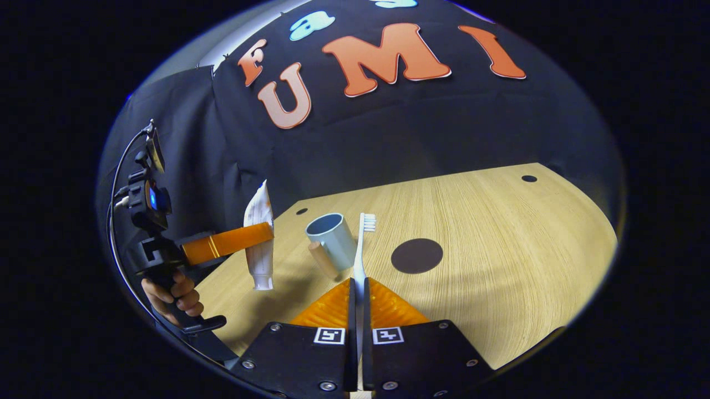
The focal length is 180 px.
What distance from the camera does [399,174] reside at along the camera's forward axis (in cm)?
66.0

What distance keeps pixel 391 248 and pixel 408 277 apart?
9.8 centimetres

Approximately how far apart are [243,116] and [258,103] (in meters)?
0.132

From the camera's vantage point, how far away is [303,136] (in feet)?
2.282

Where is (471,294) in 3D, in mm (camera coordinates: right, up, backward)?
(171, -152, -189)

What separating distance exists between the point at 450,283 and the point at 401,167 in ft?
1.669

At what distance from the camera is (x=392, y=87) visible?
46.2 cm

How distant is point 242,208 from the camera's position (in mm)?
896

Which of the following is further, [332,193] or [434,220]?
[332,193]

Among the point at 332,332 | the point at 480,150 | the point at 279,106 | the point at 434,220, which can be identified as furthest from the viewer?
the point at 279,106

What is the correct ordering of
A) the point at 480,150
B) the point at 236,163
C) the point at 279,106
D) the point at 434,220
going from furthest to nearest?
the point at 236,163
the point at 279,106
the point at 480,150
the point at 434,220

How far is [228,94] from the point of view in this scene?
2.130 ft

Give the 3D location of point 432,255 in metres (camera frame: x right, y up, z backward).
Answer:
(0.145, -0.110, -0.301)

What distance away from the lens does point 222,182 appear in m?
0.805

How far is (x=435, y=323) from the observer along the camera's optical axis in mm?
65

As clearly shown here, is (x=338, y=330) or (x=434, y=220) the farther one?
(x=434, y=220)

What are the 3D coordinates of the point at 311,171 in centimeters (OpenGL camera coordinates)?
(-20.7, 17.1, -79.5)

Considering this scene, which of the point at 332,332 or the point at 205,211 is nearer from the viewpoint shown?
the point at 332,332

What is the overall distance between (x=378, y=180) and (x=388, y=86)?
0.419 metres

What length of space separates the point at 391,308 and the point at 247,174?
105.4cm

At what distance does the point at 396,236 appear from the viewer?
0.397m

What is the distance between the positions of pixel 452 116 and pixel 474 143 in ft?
0.427

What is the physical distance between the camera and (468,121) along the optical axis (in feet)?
1.445
